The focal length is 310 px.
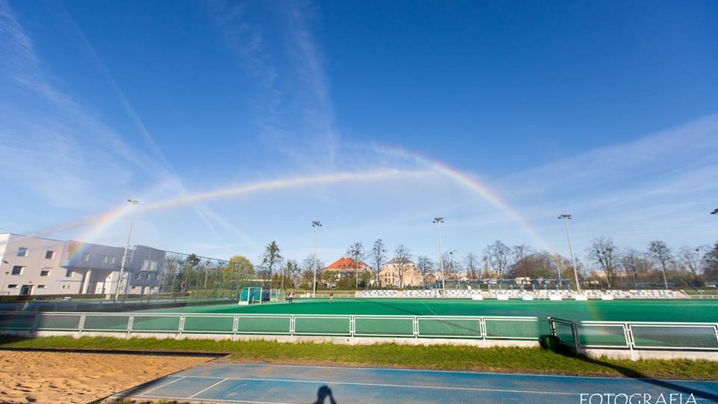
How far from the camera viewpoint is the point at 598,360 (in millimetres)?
10367

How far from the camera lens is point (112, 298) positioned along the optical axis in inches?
1639

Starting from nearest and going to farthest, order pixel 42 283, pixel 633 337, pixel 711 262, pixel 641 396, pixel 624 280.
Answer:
pixel 641 396 → pixel 633 337 → pixel 42 283 → pixel 711 262 → pixel 624 280

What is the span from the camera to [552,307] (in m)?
31.0

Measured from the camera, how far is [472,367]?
1025cm

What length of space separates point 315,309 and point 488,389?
2392 cm

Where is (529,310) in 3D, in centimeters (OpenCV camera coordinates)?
(1544, 980, 2769)

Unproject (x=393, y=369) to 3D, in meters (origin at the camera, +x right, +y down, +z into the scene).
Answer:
(1.17, 5.62, 10.27)

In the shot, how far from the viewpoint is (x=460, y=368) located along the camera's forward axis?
10.2 m

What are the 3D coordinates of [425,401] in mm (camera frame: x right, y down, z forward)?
(1621, 4827, 7391)

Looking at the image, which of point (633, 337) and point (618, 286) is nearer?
point (633, 337)

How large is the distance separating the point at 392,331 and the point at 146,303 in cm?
2685

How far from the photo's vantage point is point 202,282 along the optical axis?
35375 mm

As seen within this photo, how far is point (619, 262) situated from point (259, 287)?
7995cm

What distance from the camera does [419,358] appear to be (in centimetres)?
1116

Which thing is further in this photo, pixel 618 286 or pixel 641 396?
pixel 618 286

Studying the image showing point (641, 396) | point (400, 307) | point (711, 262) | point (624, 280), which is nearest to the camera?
point (641, 396)

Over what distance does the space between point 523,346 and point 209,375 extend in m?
11.5

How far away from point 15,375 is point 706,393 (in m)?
19.2

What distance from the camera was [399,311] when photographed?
27.9 m

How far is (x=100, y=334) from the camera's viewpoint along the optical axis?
1480 cm

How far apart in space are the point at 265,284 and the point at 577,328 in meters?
62.6

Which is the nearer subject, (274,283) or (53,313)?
(53,313)
